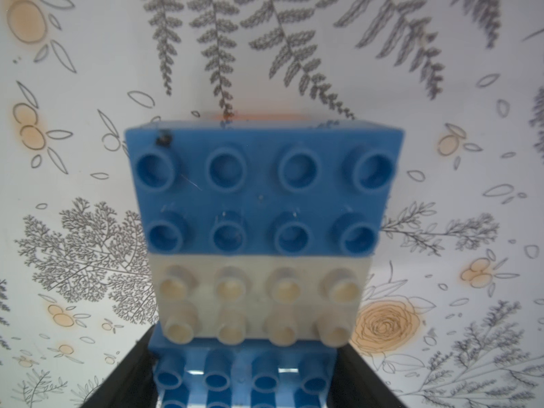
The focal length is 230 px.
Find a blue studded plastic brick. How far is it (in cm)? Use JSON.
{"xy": [247, 384], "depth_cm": 8.1}
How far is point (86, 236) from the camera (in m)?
0.11
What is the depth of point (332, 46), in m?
0.08
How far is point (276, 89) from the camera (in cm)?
8.1
